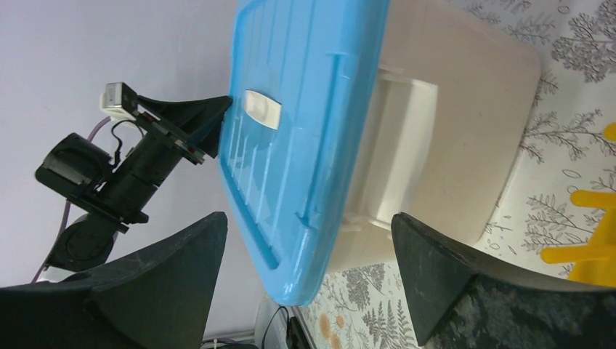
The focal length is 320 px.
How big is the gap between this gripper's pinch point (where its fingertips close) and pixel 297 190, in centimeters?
4.9

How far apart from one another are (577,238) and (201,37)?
59.4cm

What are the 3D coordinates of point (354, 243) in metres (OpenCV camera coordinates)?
(0.029, 0.044, 0.210)

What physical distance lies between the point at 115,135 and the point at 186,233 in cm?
56.6

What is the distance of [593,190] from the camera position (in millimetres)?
206

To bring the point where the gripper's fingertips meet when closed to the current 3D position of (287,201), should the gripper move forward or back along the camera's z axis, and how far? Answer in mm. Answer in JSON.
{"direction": "forward", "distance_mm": 62}

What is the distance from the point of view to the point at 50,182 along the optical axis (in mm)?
362

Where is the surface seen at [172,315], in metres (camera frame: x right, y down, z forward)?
(-0.040, 0.040, 0.090)

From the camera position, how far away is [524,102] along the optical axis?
0.780 ft

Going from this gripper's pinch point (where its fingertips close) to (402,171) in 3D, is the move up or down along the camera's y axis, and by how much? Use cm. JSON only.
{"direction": "up", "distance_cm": 2.2}

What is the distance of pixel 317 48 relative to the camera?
0.178 metres

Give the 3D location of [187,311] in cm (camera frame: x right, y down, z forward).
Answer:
(-4.0, 4.3, 10.0)

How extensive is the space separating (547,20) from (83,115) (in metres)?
0.652

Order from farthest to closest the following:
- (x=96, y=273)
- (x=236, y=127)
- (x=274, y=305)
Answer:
(x=274, y=305)
(x=236, y=127)
(x=96, y=273)

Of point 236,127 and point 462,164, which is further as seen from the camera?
point 236,127

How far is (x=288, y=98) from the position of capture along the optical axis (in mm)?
217

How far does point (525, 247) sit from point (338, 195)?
0.574ft

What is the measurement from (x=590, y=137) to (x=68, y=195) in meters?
0.504

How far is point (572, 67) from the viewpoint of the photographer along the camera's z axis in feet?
0.724

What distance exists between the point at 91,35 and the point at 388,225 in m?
0.569

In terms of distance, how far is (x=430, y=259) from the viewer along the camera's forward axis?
100 millimetres

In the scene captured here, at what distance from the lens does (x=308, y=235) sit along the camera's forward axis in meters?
0.176

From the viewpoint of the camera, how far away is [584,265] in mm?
198

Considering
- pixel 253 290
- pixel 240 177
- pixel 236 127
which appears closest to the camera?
pixel 240 177

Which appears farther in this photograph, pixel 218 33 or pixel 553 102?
pixel 218 33

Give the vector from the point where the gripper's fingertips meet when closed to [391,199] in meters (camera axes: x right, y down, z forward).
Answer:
(0.050, -0.005, 0.041)

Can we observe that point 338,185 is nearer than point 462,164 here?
Yes
